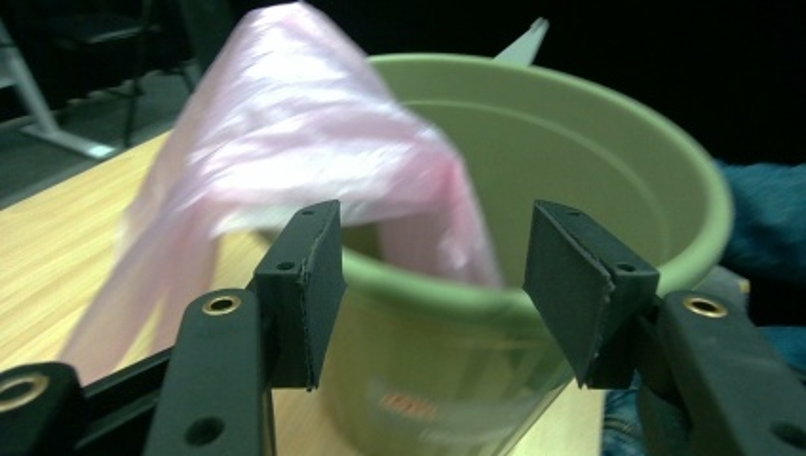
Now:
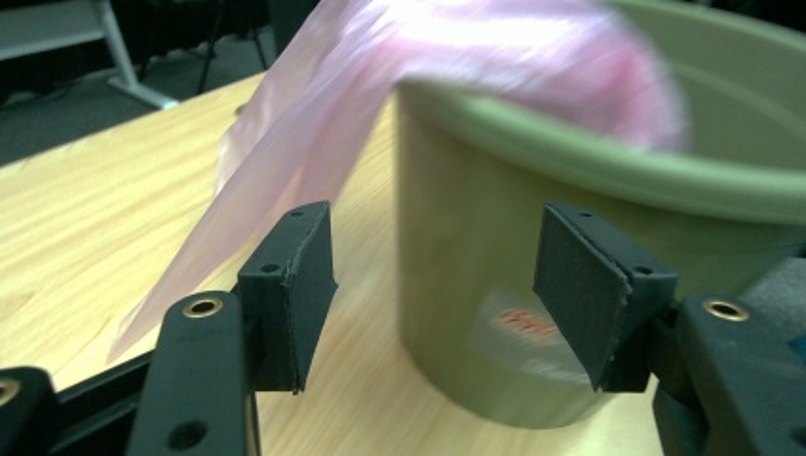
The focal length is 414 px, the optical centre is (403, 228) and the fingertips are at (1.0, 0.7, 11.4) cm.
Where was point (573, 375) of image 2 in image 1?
[465, 438]
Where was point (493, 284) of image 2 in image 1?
[372, 376]
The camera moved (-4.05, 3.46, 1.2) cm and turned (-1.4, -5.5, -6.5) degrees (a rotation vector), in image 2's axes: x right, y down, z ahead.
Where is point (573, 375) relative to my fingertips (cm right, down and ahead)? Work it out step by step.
In image 1: (465, 438)
Lens distortion: small
Corrected for the turn = (465, 438) rotated by (1.4, 5.5, 6.5) degrees = (481, 437)
Disparity in x = 481 − 573 = -92 px
Pixels from centre = 481 − 403 = 78 px
Depth = (focal length × move right − pixels from centre × move ahead) / disparity = (414 × (-4.05) − 78 × 1.2) / (-92) = (-1676.7 − 93.6) / (-92) = -1770.3 / (-92) = 19.2 cm
Right of the camera = (x − centre x) × depth / focal length = (573 − 403) × 19.2 / 414 = 7.9 cm
Down from the camera = (y − centre y) × depth / focal length = (375 − 228) × 19.2 / 414 = 6.8 cm
From the fingertips = (right, down, depth) − fingertips = (7.9, 6.8, 19.2) − (1.0, 0.7, 11.4) = (6.9, 6.1, 7.8) cm
Would closing now pinch that exact spot? no
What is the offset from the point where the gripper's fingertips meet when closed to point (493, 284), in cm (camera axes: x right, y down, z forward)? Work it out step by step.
In image 1: (372, 376)
Lens distortion: small
Corrected for the turn = (372, 376) rotated by (1.4, 5.5, 6.5) degrees = (396, 362)
Disparity in x = 396 − 493 = -97 px
Pixels from centre = 396 − 403 = -7 px
Depth = (focal length × move right − pixels from centre × move ahead) / disparity = (414 × (-4.05) − (-7) × 1.2) / (-97) = (-1676.7 − (-8.4)) / (-97) = -1668.3 / (-97) = 17.2 cm
Right of the camera = (x − centre x) × depth / focal length = (493 − 403) × 17.2 / 414 = 3.7 cm
Down from the camera = (y − centre y) × depth / focal length = (284 − 228) × 17.2 / 414 = 2.3 cm
From the fingertips = (right, down, depth) − fingertips = (3.7, 2.3, 17.2) − (1.0, 0.7, 11.4) = (2.7, 1.6, 5.8) cm
Would closing now pinch that exact spot? no
